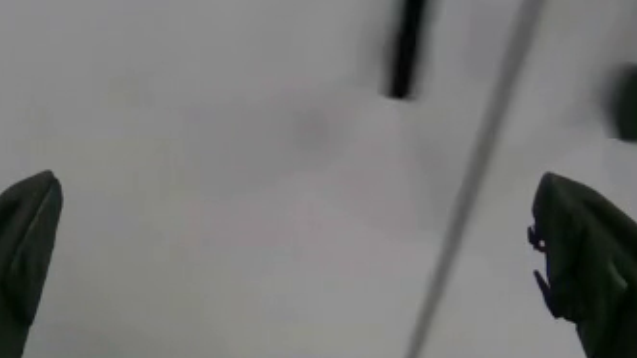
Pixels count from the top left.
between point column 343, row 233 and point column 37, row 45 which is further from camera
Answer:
Point column 343, row 233.
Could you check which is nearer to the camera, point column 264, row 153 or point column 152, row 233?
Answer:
Point column 264, row 153.
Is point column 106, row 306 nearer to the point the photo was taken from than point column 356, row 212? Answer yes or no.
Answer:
No.
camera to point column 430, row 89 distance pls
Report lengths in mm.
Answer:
251 millimeters.
